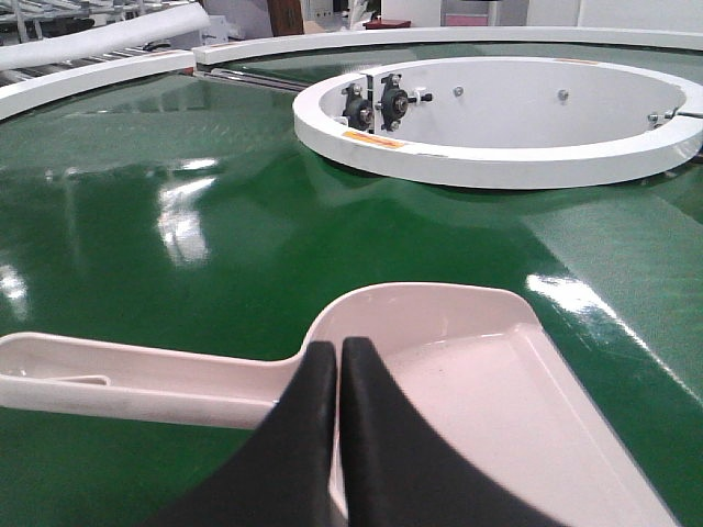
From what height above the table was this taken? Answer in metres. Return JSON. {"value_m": 0.229}
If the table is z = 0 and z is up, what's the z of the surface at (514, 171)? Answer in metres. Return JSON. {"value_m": 0.025}
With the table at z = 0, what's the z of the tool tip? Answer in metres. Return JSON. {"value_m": 0.146}
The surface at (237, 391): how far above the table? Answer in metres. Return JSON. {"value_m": 0.064}
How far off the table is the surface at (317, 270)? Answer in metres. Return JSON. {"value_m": 0.000}
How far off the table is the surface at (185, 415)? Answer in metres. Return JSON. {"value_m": 0.069}
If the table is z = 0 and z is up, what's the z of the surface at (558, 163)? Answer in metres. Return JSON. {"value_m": 0.033}
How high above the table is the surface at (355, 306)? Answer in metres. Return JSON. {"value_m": 0.054}
